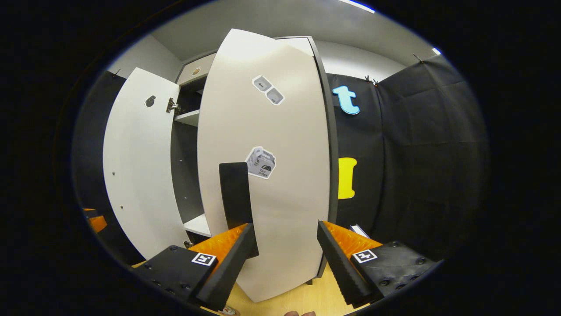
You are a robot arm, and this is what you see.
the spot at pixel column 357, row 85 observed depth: 939mm.
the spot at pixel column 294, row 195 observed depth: 280mm.
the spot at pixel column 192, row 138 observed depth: 504mm.
